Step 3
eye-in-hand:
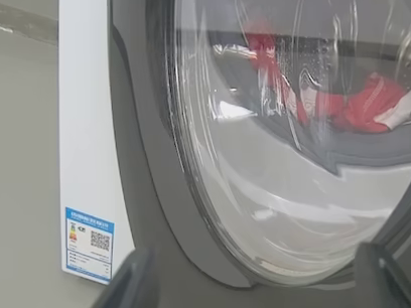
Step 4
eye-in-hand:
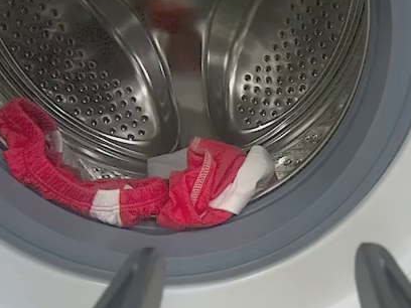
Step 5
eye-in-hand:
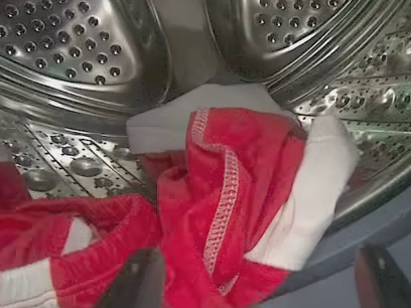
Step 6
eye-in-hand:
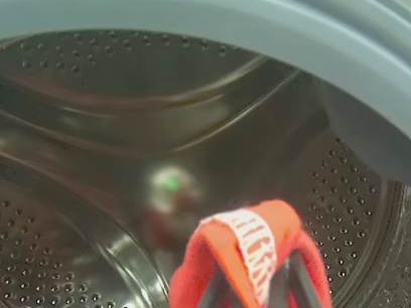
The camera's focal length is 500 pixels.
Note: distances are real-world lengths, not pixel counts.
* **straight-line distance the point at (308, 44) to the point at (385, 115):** 3 cm
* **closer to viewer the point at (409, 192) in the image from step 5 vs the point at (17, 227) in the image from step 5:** The point at (409, 192) in the image from step 5
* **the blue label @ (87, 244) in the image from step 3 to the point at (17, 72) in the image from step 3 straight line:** 60 cm
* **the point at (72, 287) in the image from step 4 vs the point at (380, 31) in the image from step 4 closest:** The point at (380, 31) in the image from step 4
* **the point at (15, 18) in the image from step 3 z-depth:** 112 cm
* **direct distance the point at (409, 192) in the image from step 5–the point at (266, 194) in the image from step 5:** 6 cm
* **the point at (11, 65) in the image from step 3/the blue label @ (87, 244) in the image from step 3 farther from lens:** The point at (11, 65) in the image from step 3
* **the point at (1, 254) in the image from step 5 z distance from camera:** 21 cm
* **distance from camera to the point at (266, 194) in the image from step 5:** 19 cm
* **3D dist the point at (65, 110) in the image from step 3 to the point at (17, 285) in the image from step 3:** 28 cm
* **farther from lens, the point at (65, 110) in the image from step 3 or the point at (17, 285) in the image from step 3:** The point at (17, 285) in the image from step 3
